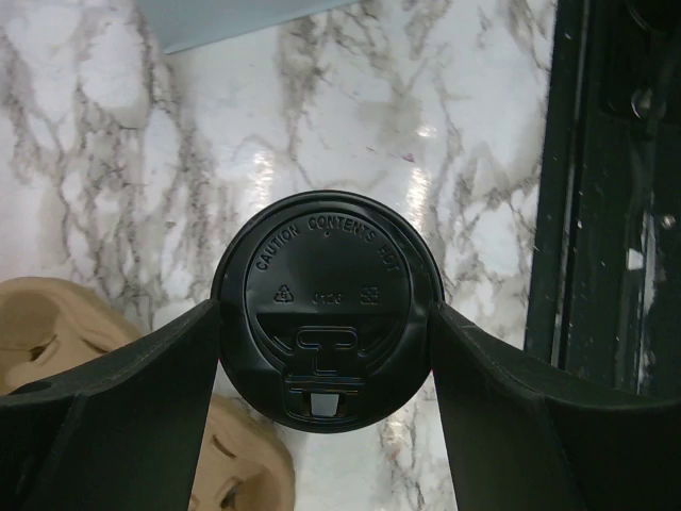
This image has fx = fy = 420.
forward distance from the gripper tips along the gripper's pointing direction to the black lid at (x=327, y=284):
0.007 m.
